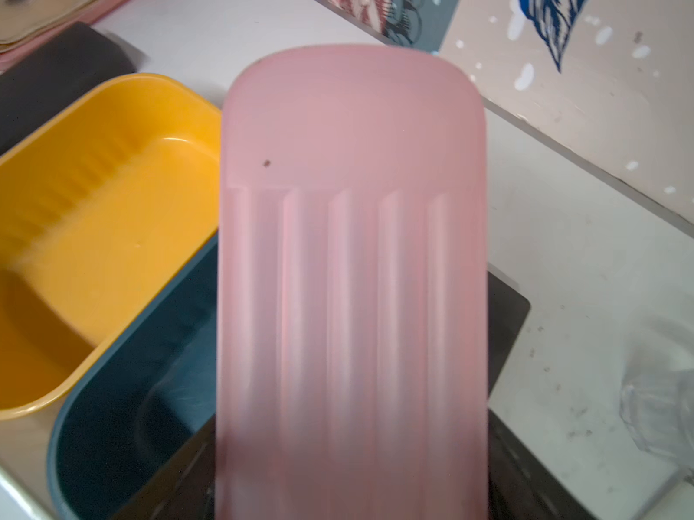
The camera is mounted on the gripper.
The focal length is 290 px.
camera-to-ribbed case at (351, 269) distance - 0.074 m
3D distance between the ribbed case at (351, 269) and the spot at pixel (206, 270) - 0.181 m
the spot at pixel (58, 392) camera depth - 0.175 m
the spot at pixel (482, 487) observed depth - 0.072 m
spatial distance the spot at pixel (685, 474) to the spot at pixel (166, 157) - 0.551 m
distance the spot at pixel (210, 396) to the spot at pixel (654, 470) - 0.380 m
